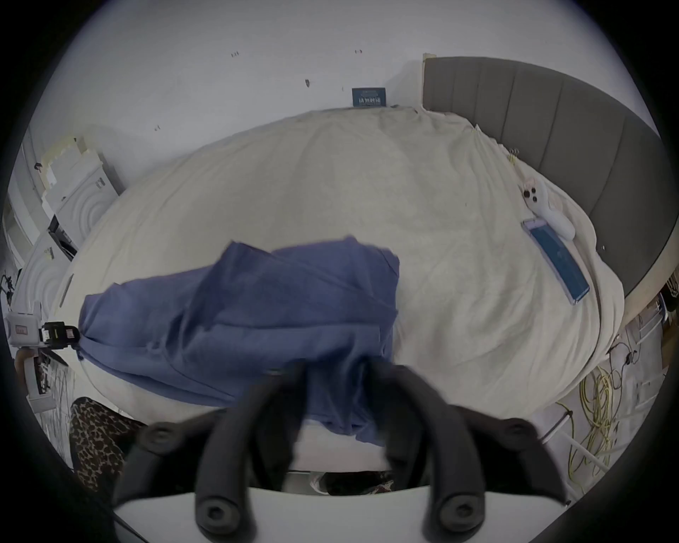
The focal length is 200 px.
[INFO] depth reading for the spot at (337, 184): 0.306 m
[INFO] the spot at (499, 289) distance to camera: 0.175 m
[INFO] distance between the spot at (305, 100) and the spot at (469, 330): 1.183 m
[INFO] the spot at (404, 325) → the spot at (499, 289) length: 0.121 m
